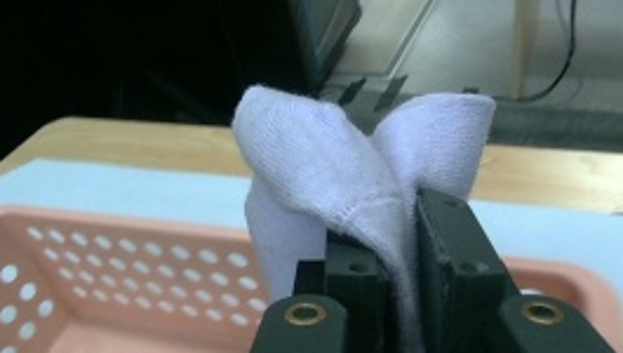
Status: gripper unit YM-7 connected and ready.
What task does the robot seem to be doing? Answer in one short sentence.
It seems to be moving a piece of fabric into or out of a basket.
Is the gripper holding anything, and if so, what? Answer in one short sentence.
Yes, it is holding a soft, pale lavender piece of knitted cloth.
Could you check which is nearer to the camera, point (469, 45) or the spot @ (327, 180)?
The spot @ (327, 180).
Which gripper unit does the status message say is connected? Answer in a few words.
YM-7
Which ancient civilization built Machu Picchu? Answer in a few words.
The Inca
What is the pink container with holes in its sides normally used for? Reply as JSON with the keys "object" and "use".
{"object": "plastic basket", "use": "storing and carrying small items"}
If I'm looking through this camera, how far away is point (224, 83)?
Estimated at 1.49 m.
